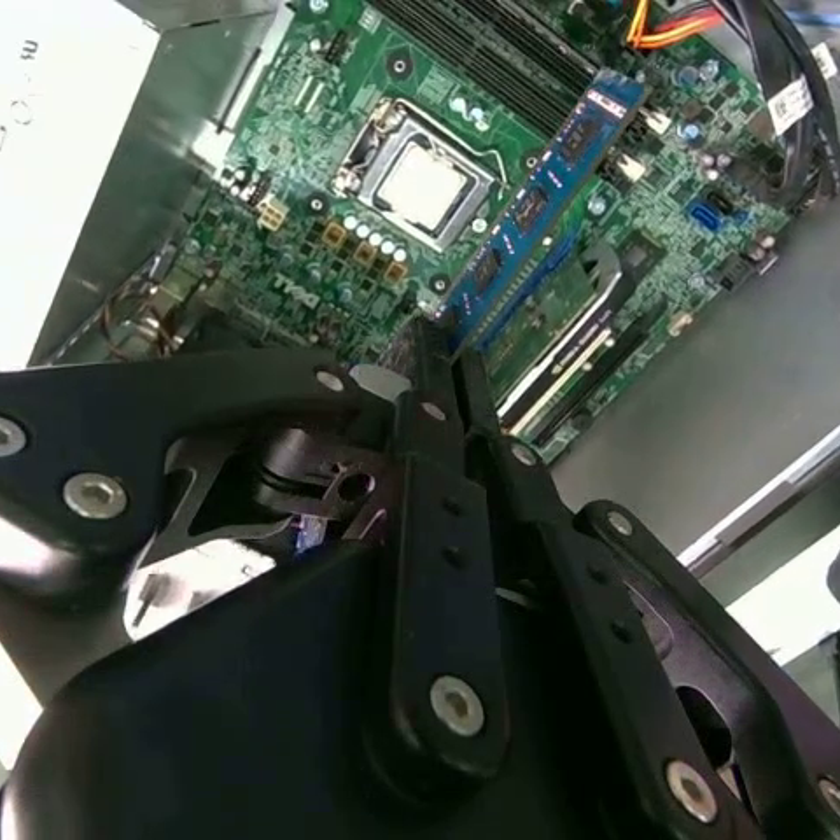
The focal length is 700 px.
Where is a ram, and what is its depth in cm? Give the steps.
Location: (550, 184)
Opposite edges: (458, 338), (635, 79)
Size in pixels = sqrt((635 - 458)**2 + (338 - 79)**2) = 314 px
Physical size ~ 6.5 cm
Distance from the camera = focal length * physical size / size in pixels = 700 * 6.5 / 314 = 14.5 cm
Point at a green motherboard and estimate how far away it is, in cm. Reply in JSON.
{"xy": [338, 105], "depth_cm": 32.0}
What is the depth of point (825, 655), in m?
0.499
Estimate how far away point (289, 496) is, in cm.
11.3
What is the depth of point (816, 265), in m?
0.304
